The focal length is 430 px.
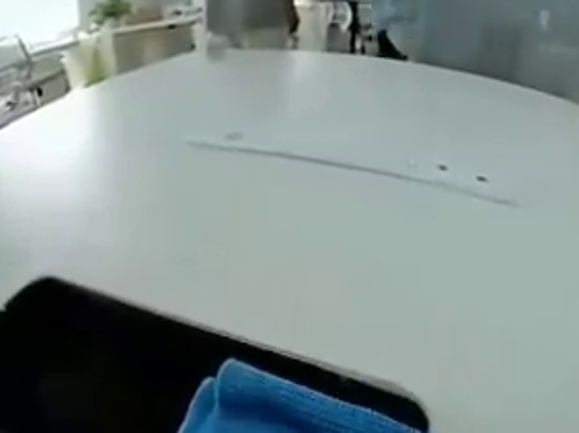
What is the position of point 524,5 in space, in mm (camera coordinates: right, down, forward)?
(495, -506, 776)

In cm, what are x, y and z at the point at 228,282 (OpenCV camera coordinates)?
(-3.2, 3.4, 22.4)

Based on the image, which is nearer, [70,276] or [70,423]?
[70,423]

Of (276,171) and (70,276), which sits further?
(276,171)

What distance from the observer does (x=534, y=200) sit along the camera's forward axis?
0.314 metres

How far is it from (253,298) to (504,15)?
919 mm

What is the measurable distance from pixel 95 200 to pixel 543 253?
1.075 feet

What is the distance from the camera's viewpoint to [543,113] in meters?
0.584

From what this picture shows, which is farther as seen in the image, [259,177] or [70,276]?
[259,177]

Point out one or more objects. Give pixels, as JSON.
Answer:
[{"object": "mirror", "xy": [27, 421]}]

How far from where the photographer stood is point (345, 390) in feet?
0.506

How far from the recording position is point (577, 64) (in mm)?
748

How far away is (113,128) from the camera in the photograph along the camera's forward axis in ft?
1.623

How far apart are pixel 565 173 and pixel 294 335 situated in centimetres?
34.6

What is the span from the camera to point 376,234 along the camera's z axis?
261 mm

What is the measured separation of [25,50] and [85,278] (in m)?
4.130

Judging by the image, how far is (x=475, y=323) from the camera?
0.193m

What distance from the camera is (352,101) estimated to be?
21.05 inches
